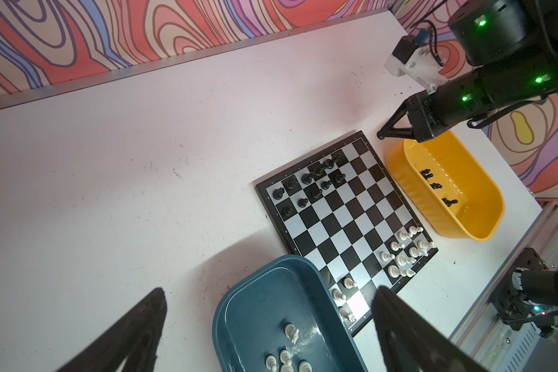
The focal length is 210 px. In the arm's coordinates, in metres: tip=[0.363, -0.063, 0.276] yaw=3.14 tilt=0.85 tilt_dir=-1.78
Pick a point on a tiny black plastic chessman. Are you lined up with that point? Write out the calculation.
Tiny black plastic chessman: pixel (279, 191)
Where the gripper would land if lowered vertically: (228, 278)
Offset right in the picture ~ 0.078 m
Offset up in the picture ~ 0.129 m
Picture right, in the arm's axes = (cos(yaw), sin(yaw)) = (cos(3.14), sin(3.14)) = (-1.000, 0.002)
Picture up, in the arm's axes = (-sin(yaw), cos(yaw)) = (-0.002, -1.000)
Move = offset right * picture right + offset up * picture up = 0.078 * (-1.000, 0.002) + 0.129 * (-0.002, -1.000) = (-0.078, -0.129) m
Target = tip + move = (0.363, -0.063) + (-0.078, -0.129) = (0.285, -0.192) m
Length of the move = sqrt((-0.078)**2 + (-0.129)**2) = 0.151 m
Lined up (within 0.02 m)? 0.151 >= 0.02, so no
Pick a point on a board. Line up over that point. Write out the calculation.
Board: pixel (347, 225)
Where the gripper would land if lowered vertically: (228, 278)
Offset right in the picture ~ 0.218 m
Offset up in the picture ~ 0.082 m
Picture right, in the arm's axes = (cos(yaw), sin(yaw)) = (cos(3.14), sin(3.14)) = (-1.000, 0.002)
Picture up, in the arm's axes = (-sin(yaw), cos(yaw)) = (-0.002, -1.000)
Move = offset right * picture right + offset up * picture up = 0.218 * (-1.000, 0.002) + 0.082 * (-0.002, -1.000) = (-0.218, -0.082) m
Target = tip + move = (0.363, -0.063) + (-0.218, -0.082) = (0.145, -0.145) m
Length of the move = sqrt((-0.218)**2 + (-0.082)**2) = 0.233 m
Lined up before the move (within 0.02 m)? 0.233 >= 0.02, so no
